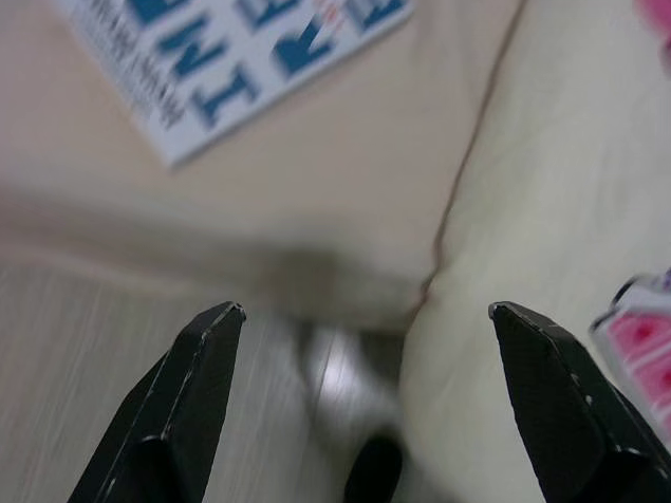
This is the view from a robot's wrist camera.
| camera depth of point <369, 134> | 27.5 centimetres |
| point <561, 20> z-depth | 25.9 centimetres |
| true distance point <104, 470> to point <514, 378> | 8.4 centimetres |
